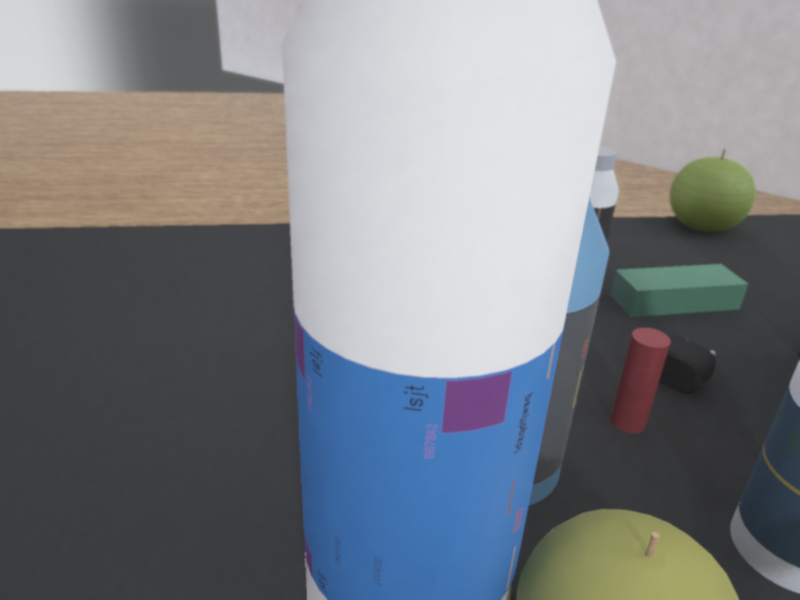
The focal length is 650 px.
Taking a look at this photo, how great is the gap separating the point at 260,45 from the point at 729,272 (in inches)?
190.02

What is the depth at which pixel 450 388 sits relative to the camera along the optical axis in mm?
177

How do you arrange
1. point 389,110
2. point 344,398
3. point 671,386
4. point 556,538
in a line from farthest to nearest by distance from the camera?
point 671,386 > point 556,538 > point 344,398 > point 389,110

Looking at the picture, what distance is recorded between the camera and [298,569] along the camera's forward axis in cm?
30.0

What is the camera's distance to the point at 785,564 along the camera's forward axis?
29.8 cm

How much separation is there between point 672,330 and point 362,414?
38.3 cm

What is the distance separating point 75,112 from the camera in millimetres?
3849

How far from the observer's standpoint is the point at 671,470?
14.46 inches

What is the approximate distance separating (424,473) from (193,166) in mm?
3144

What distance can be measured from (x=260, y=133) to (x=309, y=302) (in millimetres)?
3648

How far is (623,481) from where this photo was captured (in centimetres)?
35.8

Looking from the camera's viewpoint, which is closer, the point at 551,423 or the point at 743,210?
the point at 551,423

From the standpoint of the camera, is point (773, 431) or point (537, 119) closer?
point (537, 119)

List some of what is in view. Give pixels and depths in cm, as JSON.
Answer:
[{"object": "block", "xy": [677, 290], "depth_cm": 51.1}]

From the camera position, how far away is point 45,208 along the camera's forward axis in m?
2.579

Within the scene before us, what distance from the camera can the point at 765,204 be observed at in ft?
9.748

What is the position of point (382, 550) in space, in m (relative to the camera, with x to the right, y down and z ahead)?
(-0.006, 0.082, 0.212)

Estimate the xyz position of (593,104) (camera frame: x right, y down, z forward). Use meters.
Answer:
(0.046, -0.047, 0.155)
